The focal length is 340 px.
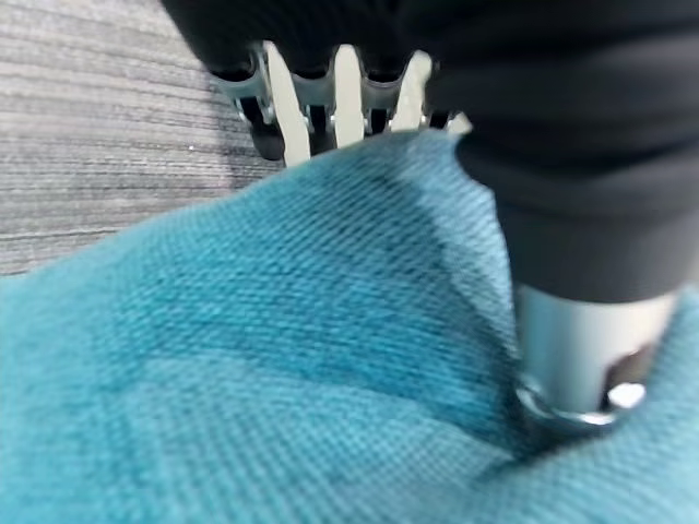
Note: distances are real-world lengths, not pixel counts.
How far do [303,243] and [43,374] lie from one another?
0.229ft

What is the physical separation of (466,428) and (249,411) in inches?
1.97

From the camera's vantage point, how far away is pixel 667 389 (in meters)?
0.069

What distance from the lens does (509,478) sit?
6.6 cm

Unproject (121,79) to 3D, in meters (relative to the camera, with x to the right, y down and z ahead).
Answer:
(-0.285, -0.246, 0.415)

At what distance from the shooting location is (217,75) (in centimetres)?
10.5

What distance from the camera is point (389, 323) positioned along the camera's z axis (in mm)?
87

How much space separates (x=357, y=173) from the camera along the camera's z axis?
0.106 meters

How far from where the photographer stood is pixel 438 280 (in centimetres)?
9.3

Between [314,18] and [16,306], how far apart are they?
11.5cm

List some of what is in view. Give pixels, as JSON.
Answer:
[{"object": "teal cushion", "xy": [274, 359]}]

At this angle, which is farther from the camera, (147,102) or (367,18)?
(147,102)

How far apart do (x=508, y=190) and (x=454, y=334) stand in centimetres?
4.0

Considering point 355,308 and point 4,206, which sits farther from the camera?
point 4,206

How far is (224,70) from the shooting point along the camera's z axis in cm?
9.8

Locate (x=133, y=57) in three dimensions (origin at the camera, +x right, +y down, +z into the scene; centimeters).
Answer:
(-27.6, -27.8, 42.2)

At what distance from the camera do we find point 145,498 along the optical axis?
0.063 meters

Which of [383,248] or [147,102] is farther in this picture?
[147,102]
